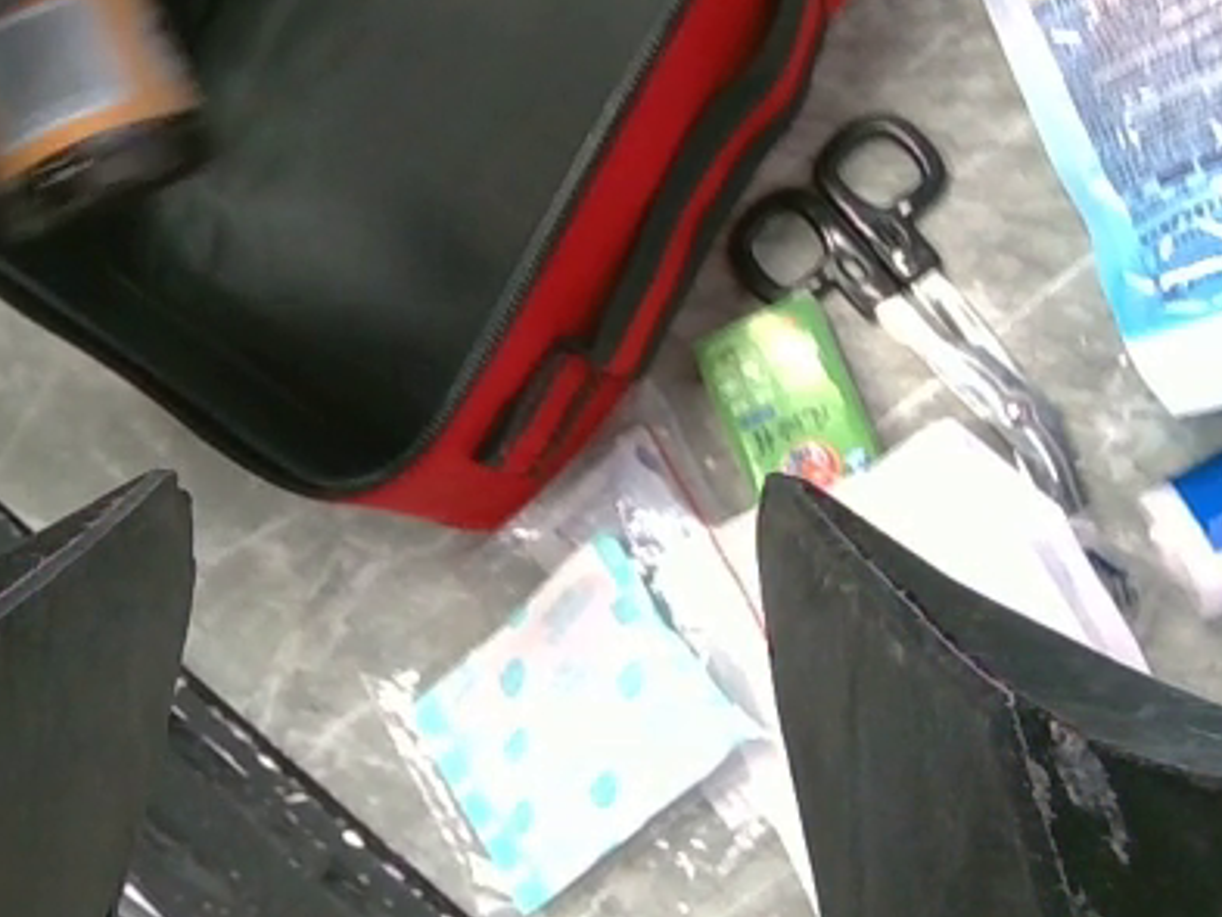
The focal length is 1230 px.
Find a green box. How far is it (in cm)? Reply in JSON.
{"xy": [778, 377], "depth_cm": 32.4}
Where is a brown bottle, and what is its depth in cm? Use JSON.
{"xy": [73, 97], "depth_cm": 23.8}
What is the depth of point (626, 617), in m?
0.327
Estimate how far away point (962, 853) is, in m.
0.080
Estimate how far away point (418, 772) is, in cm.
36.2
